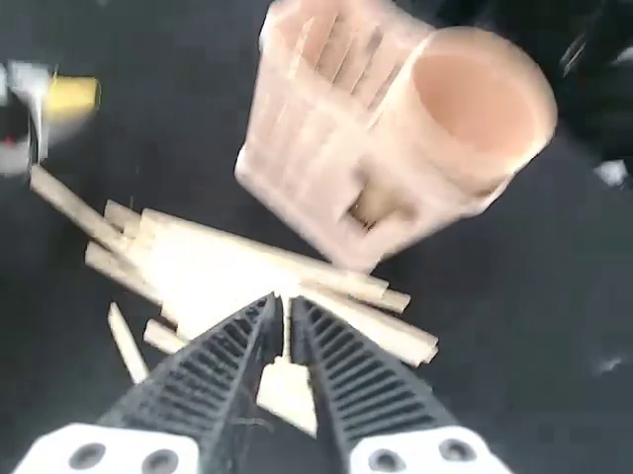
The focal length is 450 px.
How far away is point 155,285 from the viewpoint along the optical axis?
31.4 centimetres

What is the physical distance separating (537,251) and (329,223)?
0.660ft

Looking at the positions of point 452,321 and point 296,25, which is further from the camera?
point 452,321

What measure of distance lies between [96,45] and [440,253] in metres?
0.316

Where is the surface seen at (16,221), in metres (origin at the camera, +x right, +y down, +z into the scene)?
(-0.199, -0.007, 0.303)

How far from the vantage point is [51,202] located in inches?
12.26

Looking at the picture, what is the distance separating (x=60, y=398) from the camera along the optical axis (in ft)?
0.933

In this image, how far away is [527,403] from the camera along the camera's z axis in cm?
36.1

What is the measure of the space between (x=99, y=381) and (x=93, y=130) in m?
0.176

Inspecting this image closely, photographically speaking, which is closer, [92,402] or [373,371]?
[373,371]

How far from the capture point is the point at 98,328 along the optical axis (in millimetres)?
299

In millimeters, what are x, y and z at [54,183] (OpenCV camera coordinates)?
(-179, -34, 315)

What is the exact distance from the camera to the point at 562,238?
408 mm

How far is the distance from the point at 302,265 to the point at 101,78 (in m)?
0.206

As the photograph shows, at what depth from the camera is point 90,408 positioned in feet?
0.941

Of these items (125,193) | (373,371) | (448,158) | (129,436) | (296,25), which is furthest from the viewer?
(125,193)

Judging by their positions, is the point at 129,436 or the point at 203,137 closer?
the point at 129,436

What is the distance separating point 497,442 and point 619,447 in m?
0.117

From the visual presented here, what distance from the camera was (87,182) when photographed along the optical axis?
1.050ft

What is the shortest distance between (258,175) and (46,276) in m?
0.160

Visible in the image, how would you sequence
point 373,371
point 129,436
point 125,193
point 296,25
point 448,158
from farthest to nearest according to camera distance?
point 125,193, point 296,25, point 448,158, point 373,371, point 129,436

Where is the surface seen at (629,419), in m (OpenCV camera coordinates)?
(0.271, 0.159, 0.379)

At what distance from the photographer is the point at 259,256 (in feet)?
1.103
